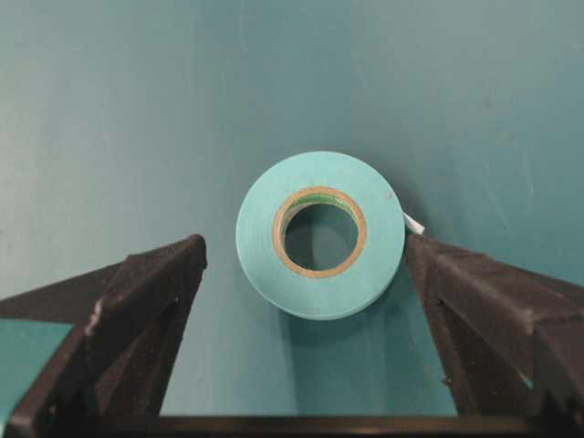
What's the z-distance of the point at (301, 277) from the camera? I need it in millimeters. Tell me briefly. The camera depth at the point at (301, 277) is 182 mm.
How far back from the lens is the point at (477, 389)? I need it in millimeters. Tell me briefly. The point at (477, 389) sits 118 mm from the camera.
Estimate the distance between the camera and the point at (262, 397). I need it in millimeters. Use a full sentence. From the lens, the point at (262, 397) is about 187 mm away.
